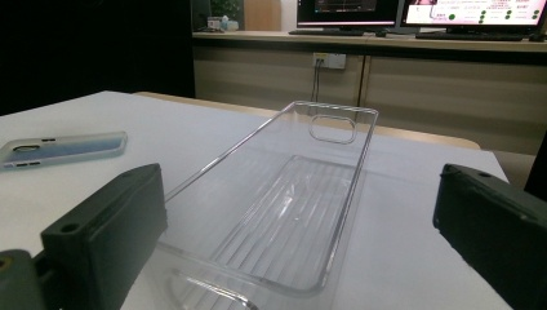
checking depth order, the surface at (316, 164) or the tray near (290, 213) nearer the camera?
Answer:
The tray near (290, 213)
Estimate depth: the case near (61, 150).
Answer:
15.3 inches
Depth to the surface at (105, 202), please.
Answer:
2.6 inches
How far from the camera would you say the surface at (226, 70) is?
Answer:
68.0 inches
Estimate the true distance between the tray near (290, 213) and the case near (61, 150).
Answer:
13.5 inches
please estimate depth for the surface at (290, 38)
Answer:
46.6 inches
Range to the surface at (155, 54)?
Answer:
53.2 inches
